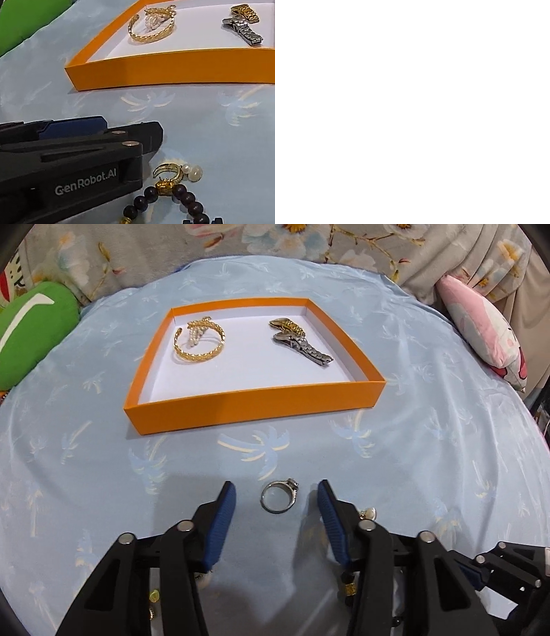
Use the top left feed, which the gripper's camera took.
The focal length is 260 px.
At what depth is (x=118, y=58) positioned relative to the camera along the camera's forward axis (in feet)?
0.767

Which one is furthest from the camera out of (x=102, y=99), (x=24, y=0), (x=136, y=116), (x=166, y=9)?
(x=24, y=0)

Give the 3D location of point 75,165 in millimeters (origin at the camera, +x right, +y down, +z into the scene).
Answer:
(-21, 17, 87)

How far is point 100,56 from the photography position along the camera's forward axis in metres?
0.318

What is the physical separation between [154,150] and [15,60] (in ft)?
1.580

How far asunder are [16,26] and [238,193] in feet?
2.346

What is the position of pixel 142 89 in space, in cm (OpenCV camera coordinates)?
(0.4, -2.1, 24.3)

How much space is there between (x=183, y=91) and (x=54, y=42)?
14.67 inches

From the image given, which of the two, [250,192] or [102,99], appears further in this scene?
[102,99]

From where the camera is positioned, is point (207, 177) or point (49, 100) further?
point (49, 100)

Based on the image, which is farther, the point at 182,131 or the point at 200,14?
the point at 200,14

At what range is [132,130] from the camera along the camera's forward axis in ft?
0.478

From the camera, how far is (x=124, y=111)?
226 millimetres

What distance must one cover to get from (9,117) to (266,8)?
35.9 cm

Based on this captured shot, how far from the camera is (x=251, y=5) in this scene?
0.323 m

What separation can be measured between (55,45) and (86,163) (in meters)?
0.439

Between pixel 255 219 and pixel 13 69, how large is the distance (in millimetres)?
509

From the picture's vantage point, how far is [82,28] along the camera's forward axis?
0.488 meters

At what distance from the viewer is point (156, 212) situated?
14.1 centimetres

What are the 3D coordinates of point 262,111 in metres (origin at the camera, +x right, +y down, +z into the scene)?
(0.086, -0.003, 0.169)

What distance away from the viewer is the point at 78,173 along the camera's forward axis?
8.9 centimetres

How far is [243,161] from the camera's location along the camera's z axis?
0.144 meters

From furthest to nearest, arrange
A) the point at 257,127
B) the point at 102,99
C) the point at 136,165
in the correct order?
the point at 102,99 → the point at 257,127 → the point at 136,165
